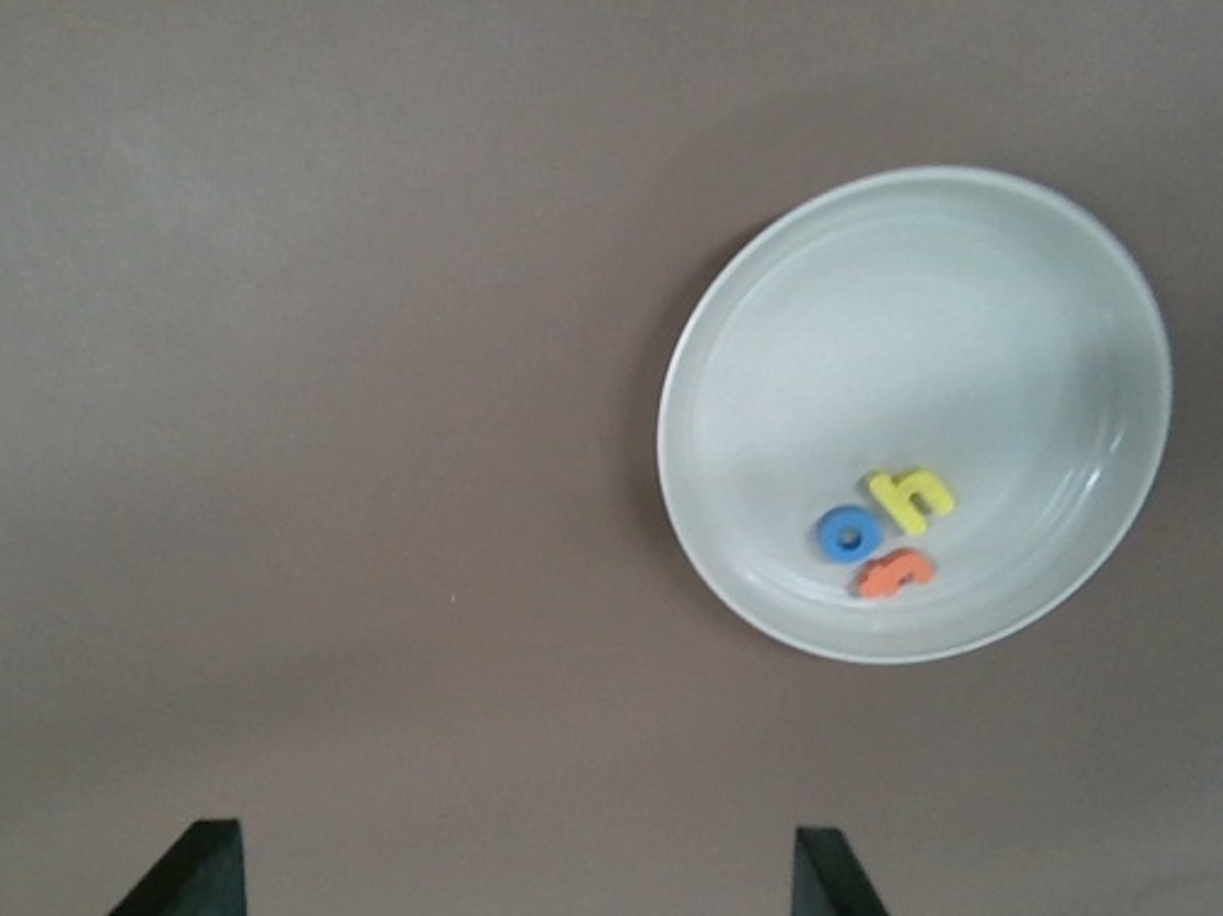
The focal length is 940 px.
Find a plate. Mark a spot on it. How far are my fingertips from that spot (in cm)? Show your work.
Where the fingertips would meet: at (527, 847), depth ≈ 16.4 cm
Plate: at (946, 322), depth ≈ 37.0 cm
Ahead = object depth - fingertip depth = 37.0 - 16.4 = 20.6 cm
Right of the fingertips ≈ 15.3 cm
Down from the fingertips ≈ -13.3 cm
Distance = √(ahead² + right² + down²) = √(20.6² + 15.3² + (-13.3)²) = 28.9 cm
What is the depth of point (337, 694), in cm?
43.8
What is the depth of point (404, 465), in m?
0.400
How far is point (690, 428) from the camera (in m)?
0.379
